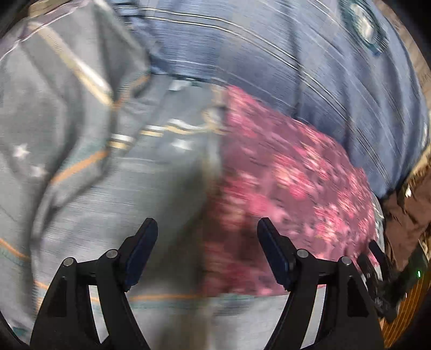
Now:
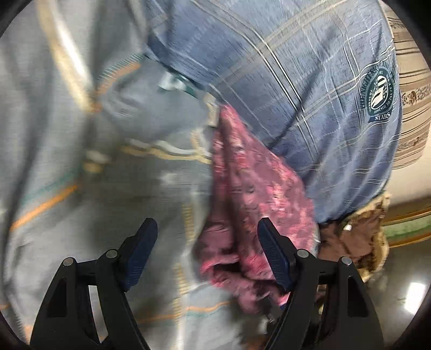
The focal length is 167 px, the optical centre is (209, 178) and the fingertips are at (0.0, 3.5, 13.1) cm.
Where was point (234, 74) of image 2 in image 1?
[227, 60]
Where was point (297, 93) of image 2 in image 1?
[287, 53]
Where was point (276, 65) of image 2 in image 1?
[256, 38]
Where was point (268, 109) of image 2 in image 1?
[273, 79]
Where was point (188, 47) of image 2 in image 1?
[180, 53]
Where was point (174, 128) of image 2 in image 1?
[186, 111]
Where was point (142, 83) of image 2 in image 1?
[154, 90]
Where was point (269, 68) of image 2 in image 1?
[251, 42]
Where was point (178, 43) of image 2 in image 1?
[171, 53]
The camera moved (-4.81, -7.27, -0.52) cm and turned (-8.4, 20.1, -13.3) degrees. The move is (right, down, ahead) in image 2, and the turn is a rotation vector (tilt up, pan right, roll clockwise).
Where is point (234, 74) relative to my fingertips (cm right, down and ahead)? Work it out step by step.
In image 1: (227, 60)
Lens distortion: too large to triangulate
Depth by eye ≈ 21.0 cm
Right of the camera ≈ 3.8 cm
Down from the camera ≈ -15.4 cm
Offset = (right, down, depth) − fingertips = (3.8, -15.4, 21.0) − (0.0, 3.5, 13.1) = (3.8, -18.9, 7.9) cm
Would closing now pinch that exact spot? no
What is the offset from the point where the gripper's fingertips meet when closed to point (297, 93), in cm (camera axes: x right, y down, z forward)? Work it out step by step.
In image 1: (287, 53)
Lens distortion: too large to triangulate
Depth by eye ≈ 21.9 cm
Right of the camera ≈ 14.5 cm
Down from the camera ≈ -14.0 cm
Offset = (right, down, depth) − fingertips = (14.5, -14.0, 21.9) − (0.0, 3.5, 13.1) = (14.5, -17.5, 8.8) cm
Would closing now pinch that exact spot? no
